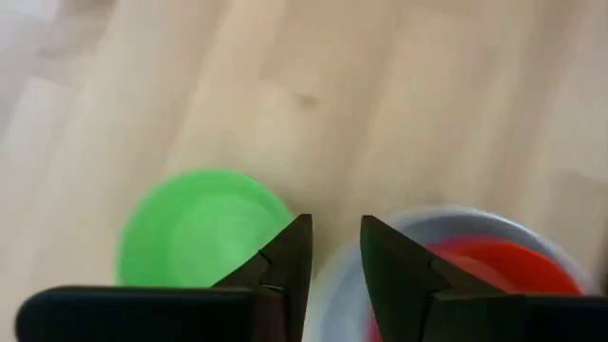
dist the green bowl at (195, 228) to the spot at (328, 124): 13.3 centimeters
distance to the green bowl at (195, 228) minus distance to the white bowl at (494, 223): 3.7 centimeters
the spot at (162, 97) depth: 25.7 centimeters
